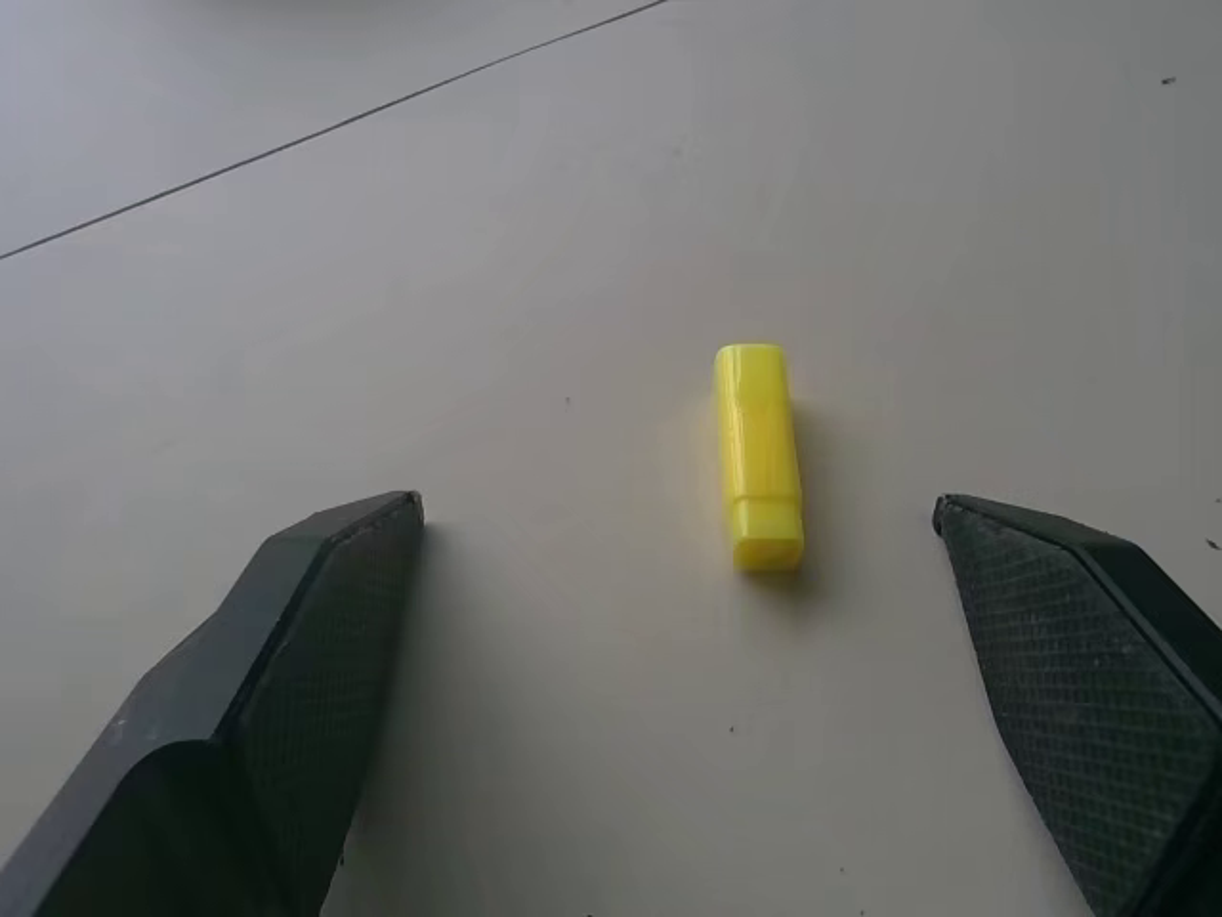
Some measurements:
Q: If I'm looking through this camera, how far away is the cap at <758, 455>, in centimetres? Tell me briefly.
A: About 9.5 cm from the camera.
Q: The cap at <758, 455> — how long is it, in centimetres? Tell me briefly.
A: Roughly 3.1 cm at its longest.
